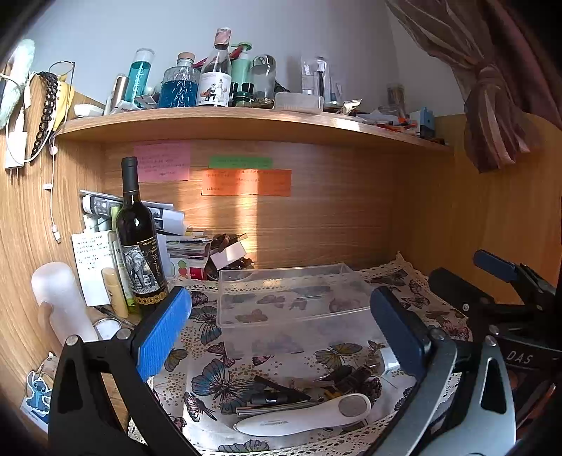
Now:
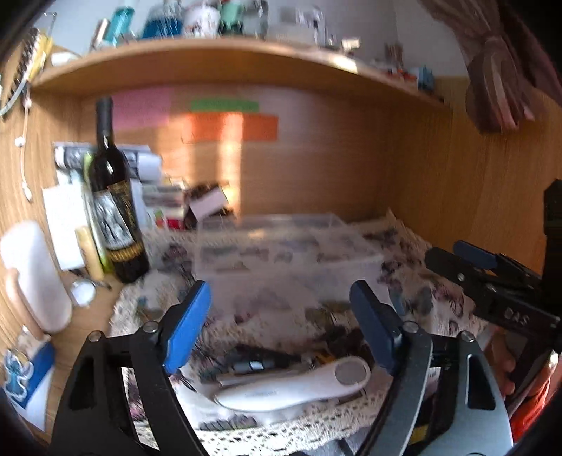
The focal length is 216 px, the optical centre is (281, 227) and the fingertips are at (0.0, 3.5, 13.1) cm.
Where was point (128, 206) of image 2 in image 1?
[155, 257]
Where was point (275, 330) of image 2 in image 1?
[288, 370]
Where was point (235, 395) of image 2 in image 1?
[251, 424]
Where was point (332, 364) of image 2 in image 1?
[337, 399]
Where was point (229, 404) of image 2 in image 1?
[245, 431]
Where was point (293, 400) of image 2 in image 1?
[302, 428]
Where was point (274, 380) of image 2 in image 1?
[286, 412]
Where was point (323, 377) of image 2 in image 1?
[329, 410]
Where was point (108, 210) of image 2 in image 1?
[136, 261]
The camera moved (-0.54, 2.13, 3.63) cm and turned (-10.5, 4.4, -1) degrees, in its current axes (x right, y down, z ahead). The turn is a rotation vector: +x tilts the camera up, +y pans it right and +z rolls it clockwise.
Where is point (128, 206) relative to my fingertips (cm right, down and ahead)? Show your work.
In image 1: (155, 257)
Lens distortion: too large to triangulate
Estimated depth ≈ 25.3 cm
Right of the camera ≈ -21.9 cm
Down from the camera ≈ -2.9 cm
Offset = (right, down, depth) − fingertips = (-21.9, -2.9, 25.3) − (0.0, 3.5, 13.1) = (-21.9, -6.4, 12.2) cm
If I closed now, would that point be between the fingertips? no
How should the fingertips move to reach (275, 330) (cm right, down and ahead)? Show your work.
In image 1: (288, 370)
Lens distortion: too large to triangulate
Estimated depth ≈ 24.0 cm
Right of the camera ≈ -0.7 cm
Down from the camera ≈ 12.6 cm
Offset = (right, down, depth) − fingertips = (-0.7, 12.6, 24.0) − (0.0, 3.5, 13.1) = (-0.7, 9.1, 10.9) cm
If I closed now, would that point be between the fingertips? no
